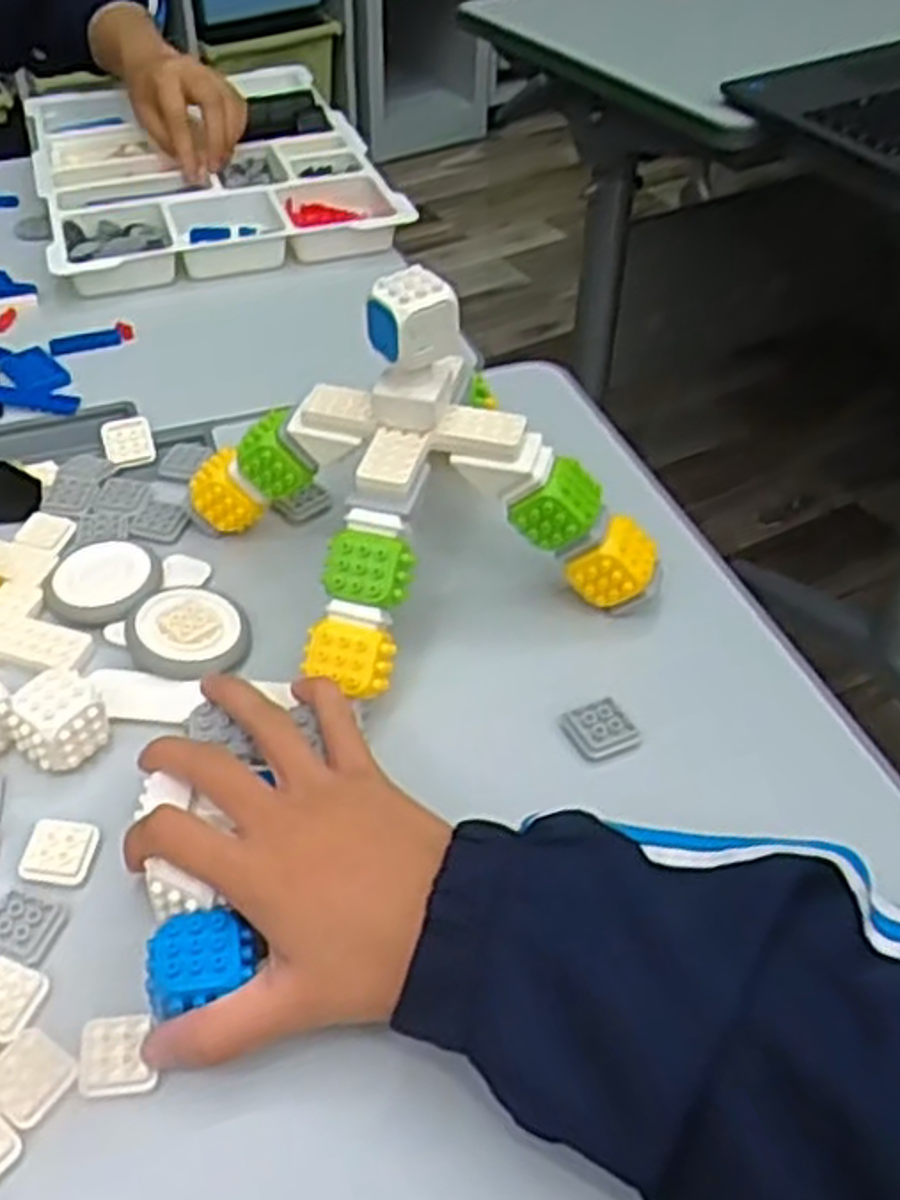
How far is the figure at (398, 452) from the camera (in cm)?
51.6
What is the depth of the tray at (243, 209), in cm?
94.6
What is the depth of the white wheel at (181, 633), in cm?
54.0
